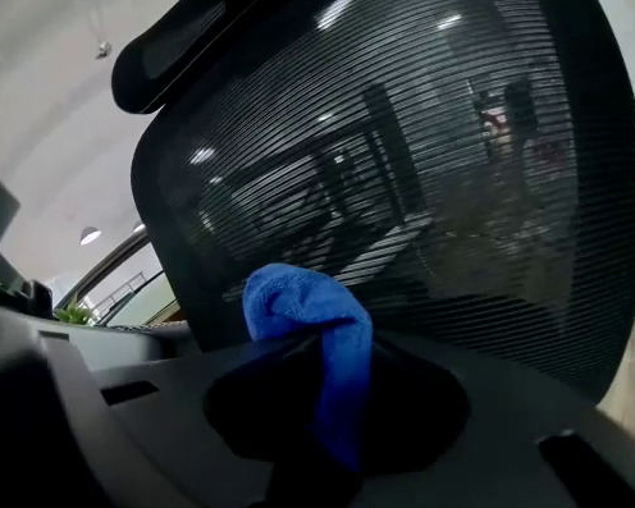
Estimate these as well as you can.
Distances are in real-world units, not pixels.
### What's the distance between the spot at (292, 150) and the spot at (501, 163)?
Close to 0.152 m.

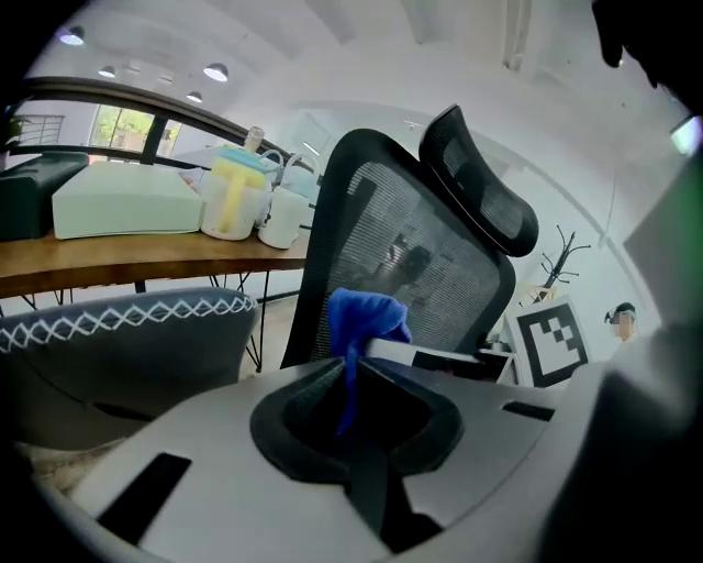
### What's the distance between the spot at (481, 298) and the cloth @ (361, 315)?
Close to 0.380 m.

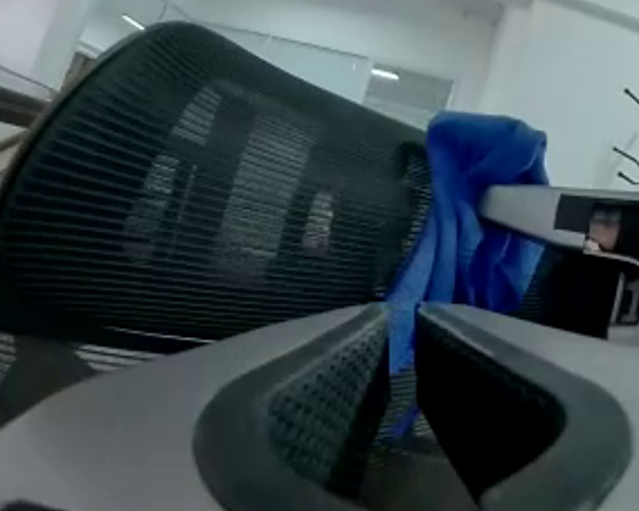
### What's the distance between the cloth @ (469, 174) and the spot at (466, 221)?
Close to 0.030 m.

